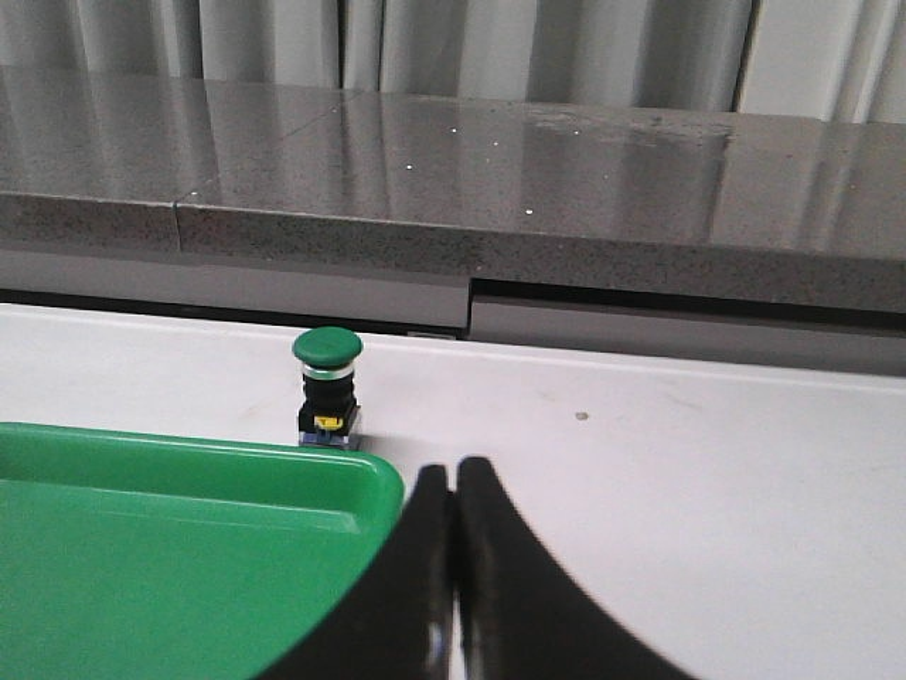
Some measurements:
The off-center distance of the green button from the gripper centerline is 7.1 centimeters to the left.
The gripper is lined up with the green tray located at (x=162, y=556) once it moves 14.3 centimeters to the left and 15.3 centimeters down.
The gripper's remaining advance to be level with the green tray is 18.0 centimeters.
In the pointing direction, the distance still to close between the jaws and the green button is 25.5 centimeters.
